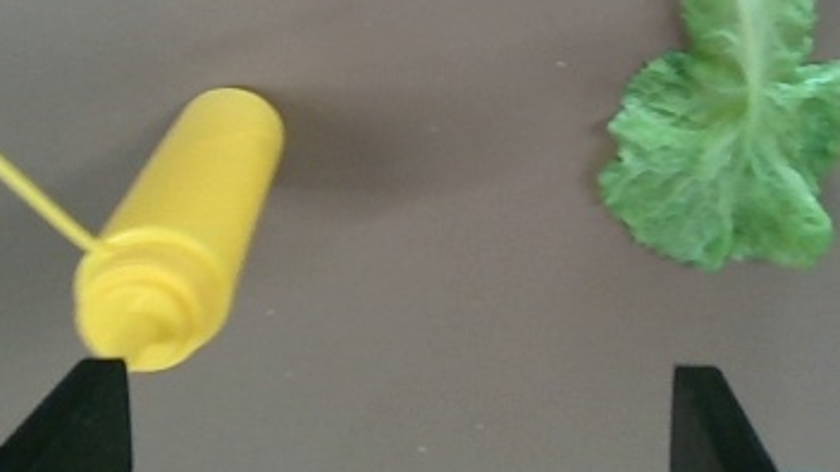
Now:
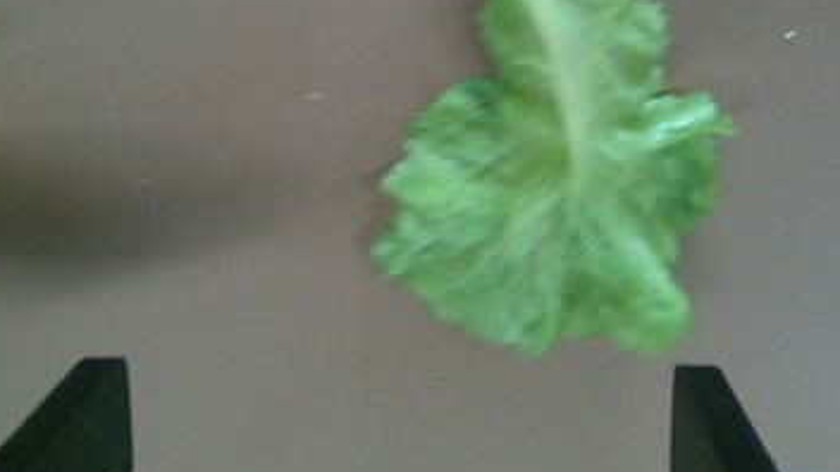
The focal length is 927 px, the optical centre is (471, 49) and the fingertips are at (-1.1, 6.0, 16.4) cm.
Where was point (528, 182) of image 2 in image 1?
[714, 125]
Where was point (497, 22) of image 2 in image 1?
[696, 5]
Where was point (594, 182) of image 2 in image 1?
[763, 124]
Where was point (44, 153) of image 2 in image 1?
[367, 106]
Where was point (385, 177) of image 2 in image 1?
[609, 123]
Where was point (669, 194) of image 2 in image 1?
[811, 144]
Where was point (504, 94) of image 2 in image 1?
[695, 61]
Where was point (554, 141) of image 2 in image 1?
[733, 94]
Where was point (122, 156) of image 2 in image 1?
[422, 108]
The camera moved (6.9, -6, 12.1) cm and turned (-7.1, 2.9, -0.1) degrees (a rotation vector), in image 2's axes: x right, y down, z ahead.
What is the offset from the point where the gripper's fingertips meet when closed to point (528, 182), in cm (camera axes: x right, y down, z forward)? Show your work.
In image 1: (714, 125)
Lens distortion: small
Without the rotation = (714, 125) rotated by (7.1, -2.9, 0.1) degrees = (664, 10)
Disparity in y = 10 - 182 = -172 px
Pixels from centre = 10 - 49 = -39 px
Depth = (focal length * move down - pixels from centre * move ahead) / disparity = (927 * (-6) - (-39) * 12.1) / (-172) = (-5562 - (-471.9)) / (-172) = -5090.1 / (-172) = 29.6 cm
Right of the camera = (x - centre x) * depth / focal length = (528 - 471) * 29.6 / 927 = 1.8 cm
Down from the camera = (y - centre y) * depth / focal length = (182 - 49) * 29.6 / 927 = 4.2 cm
From the fingertips = (right, down, depth) - fingertips = (1.8, 4.2, 29.6) - (-1.1, 6.0, 16.4) = (2.9, -1.8, 13.2) cm
If I closed now, would that point be between the fingertips? no
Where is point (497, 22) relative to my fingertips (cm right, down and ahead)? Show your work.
In image 1: (696, 5)
Lens distortion: small
Without the rotation = (696, 5) rotated by (7.1, -2.9, 0.1) degrees = (650, -110)
Disparity in x = 650 - 497 = 153 px
Pixels from centre = 650 - 471 = 179 px
Depth = (focal length * move right - pixels from centre * move ahead) / disparity = (927 * 6.9 - 179 * 12.1) / 153 = (6396.3 - 2165.9) / 153 = 4230.4 / 153 = 27.6 cm
Right of the camera = (x - centre x) * depth / focal length = (497 - 471) * 27.6 / 927 = 0.8 cm
Down from the camera = (y - centre y) * depth / focal length = (22 - 49) * 27.6 / 927 = -0.8 cm
From the fingertips = (right, down, depth) - fingertips = (0.8, -0.8, 27.6) - (-1.1, 6.0, 16.4) = (1.9, -6.8, 11.2) cm
If I closed now, would that point be between the fingertips? no
